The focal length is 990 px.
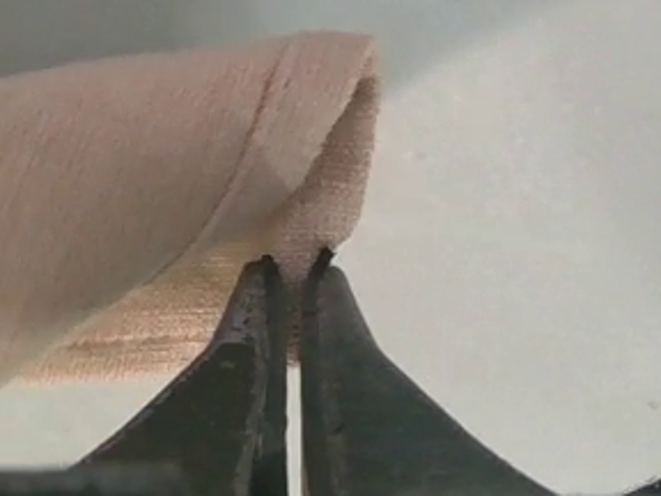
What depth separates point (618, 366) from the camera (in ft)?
0.647

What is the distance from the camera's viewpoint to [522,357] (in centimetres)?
19.7

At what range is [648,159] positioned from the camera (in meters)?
0.171

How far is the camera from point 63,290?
14.6 centimetres

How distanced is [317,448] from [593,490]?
5.85 inches

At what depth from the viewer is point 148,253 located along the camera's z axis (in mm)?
145

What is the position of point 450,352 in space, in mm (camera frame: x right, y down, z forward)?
(23, 20, 196)

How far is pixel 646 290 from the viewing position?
0.613ft

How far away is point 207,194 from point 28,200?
26mm

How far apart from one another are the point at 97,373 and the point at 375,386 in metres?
0.102

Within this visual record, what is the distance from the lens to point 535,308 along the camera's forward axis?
19.0 cm

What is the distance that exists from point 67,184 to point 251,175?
1.05 inches

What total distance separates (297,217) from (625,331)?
8.0 centimetres

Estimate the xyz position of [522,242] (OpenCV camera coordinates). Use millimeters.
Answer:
(35, -1, 181)

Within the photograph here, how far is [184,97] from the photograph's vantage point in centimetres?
13.9

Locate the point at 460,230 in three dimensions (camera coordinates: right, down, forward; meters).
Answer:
(0.023, -0.003, 0.180)

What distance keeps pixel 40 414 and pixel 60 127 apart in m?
0.087

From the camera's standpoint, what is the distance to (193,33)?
15.9 cm
